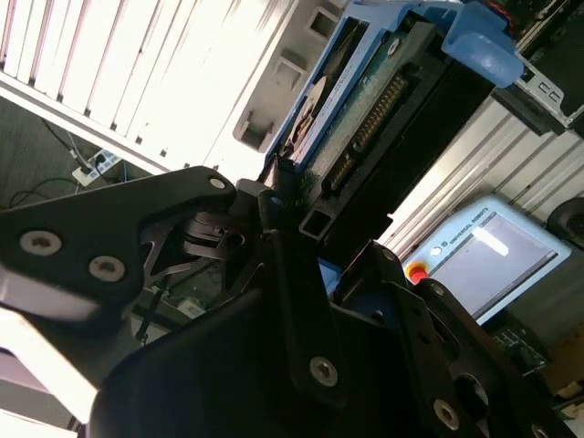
Q1. What's the depth to the point at (x=263, y=62)? I need it in centimetres. A rough figure will do.
A1. Approximately 49 cm.

Q2. Depth order question: does the point at (x=229, y=307) come after the point at (x=432, y=299) going away from the camera?
A2. Nope.

Q3. How far is the point at (x=176, y=331) from me, looking through this camera? I need it in centimetres. A rough figure will do.
A3. Approximately 7 cm.

Q4. Can you tell how far the point at (x=179, y=89) is from the camera? I need it in centimetres. A rough figure will do.
A4. Approximately 51 cm.

Q5. Depth to the point at (x=485, y=370), please. I need it in centimetres. A rough figure will do.
A5. Approximately 10 cm.

Q6. In this picture, how far from the camera is the point at (x=225, y=182)? I need it in centimetres. A rough figure will do.
A6. Approximately 11 cm.

